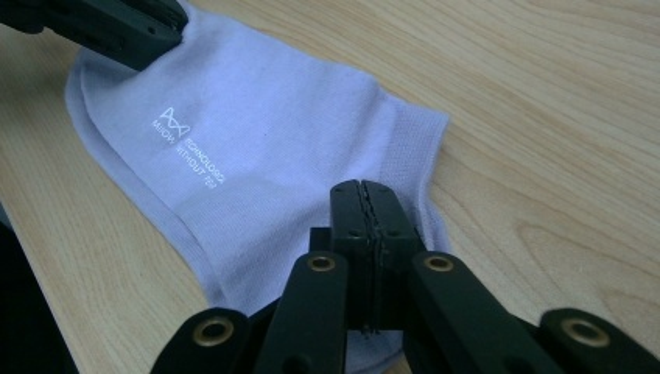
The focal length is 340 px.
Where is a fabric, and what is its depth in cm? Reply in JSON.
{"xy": [226, 134], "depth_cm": 12.2}
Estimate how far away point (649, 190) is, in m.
0.109
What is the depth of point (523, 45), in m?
0.141
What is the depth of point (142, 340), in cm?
10.8
